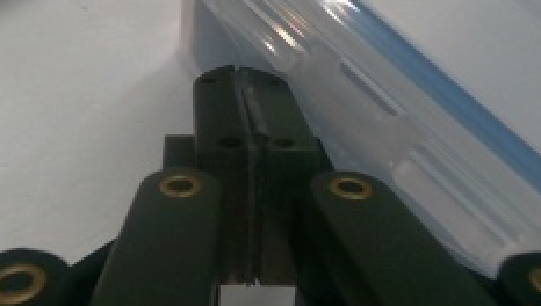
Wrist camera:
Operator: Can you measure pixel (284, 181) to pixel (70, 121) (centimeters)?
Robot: 7.6 cm
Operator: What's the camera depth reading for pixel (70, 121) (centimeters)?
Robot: 13.4 cm
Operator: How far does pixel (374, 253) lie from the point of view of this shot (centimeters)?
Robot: 6.6 cm
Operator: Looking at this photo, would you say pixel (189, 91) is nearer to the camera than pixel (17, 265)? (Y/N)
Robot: N
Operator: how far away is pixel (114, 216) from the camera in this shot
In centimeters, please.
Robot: 12.8 cm
